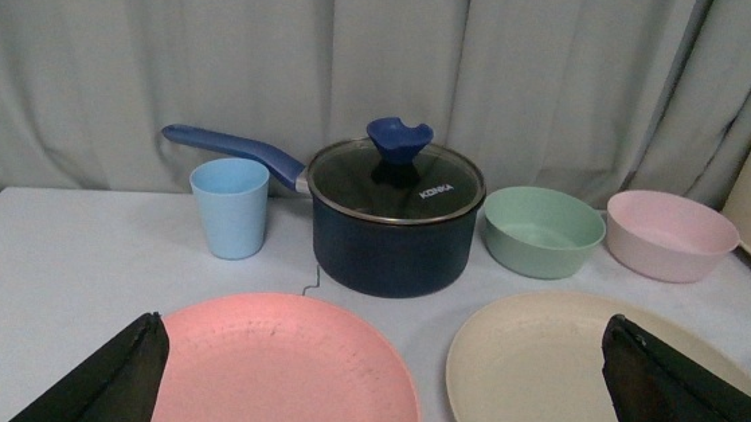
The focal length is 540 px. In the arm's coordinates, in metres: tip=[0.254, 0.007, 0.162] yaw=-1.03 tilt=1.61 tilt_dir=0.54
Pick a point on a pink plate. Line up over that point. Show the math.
Pink plate: at (278, 406)
Where the gripper would land: below the picture
Offset right in the picture: about -0.033 m
Offset up in the picture: about 0.198 m
Picture right, in the arm's axes = (cos(yaw), sin(yaw)) = (cos(-1.03), sin(-1.03)) = (0.515, -0.857)
Picture up, in the arm's axes = (-sin(yaw), cos(yaw)) = (0.857, 0.515)
Move = offset right * picture right + offset up * picture up = -0.033 * (0.515, -0.857) + 0.198 * (0.857, 0.515) = (0.153, 0.130) m
New position = tip + move = (0.254, 0.007) + (0.153, 0.130) = (0.407, 0.137) m
Length of the move = sqrt(0.153^2 + 0.130^2) = 0.201 m
Lined up already (within 0.02 m)? 0.201 >= 0.02, so no
